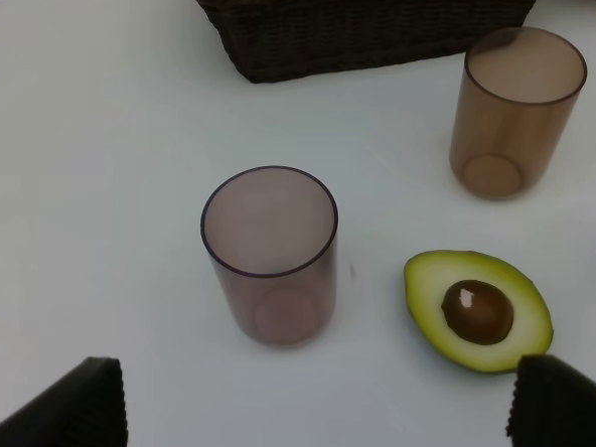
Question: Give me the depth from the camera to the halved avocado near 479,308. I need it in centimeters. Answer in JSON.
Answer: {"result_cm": 34.1}

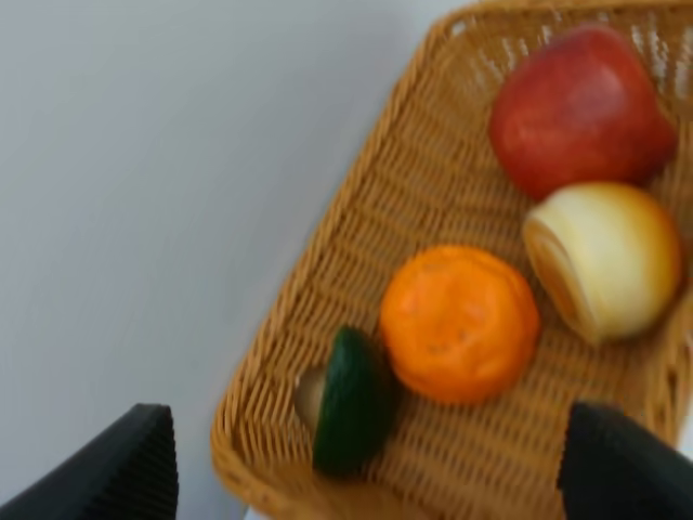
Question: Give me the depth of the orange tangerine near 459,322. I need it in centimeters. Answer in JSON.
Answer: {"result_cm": 28.4}

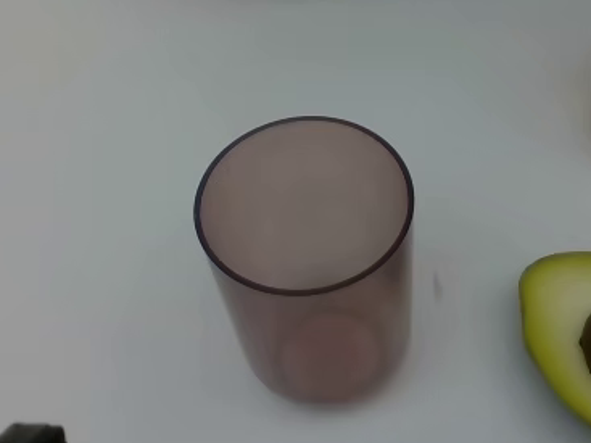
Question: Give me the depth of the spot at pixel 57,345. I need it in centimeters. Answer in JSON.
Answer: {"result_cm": 41.3}

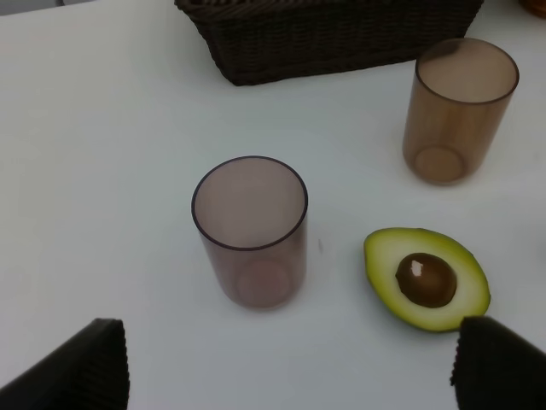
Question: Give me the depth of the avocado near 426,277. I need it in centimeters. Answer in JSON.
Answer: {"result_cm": 34.1}

